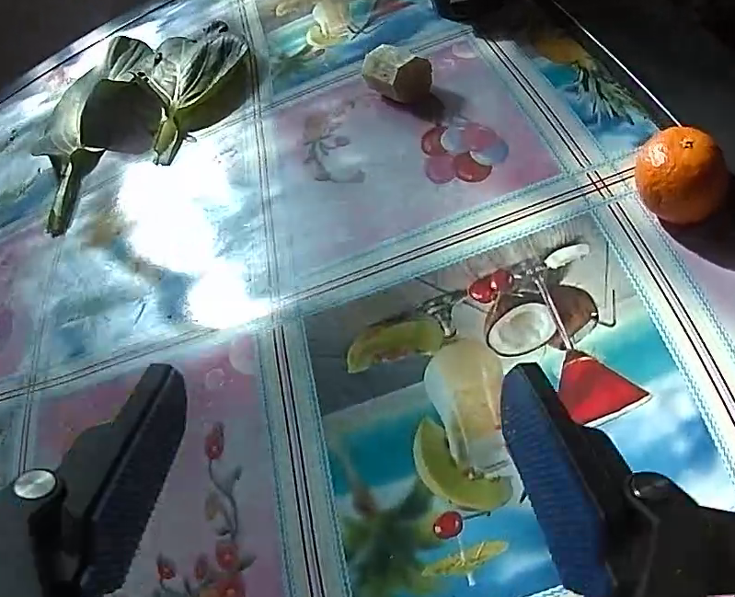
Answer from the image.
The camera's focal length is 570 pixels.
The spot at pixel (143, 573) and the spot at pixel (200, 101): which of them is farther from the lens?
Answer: The spot at pixel (200, 101).
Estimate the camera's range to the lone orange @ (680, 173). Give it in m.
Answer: 0.178 meters.
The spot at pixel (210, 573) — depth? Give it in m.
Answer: 0.183 meters.
